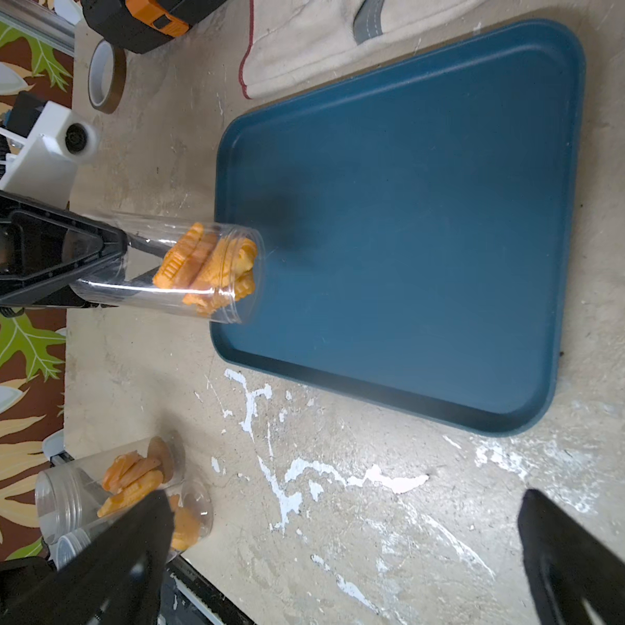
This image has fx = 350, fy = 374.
If the gripper moved a little to the left in this view, would it get closer to the jar? -> yes
In an image editor, if I drag the gripper horizontally until it overlaps the jar, which direction, right or left, do I drag? -> left
If the arm reached for the image centre instead of the tray at (412, 244), which way would it be off from the tray at (412, 244), right or left? -> left
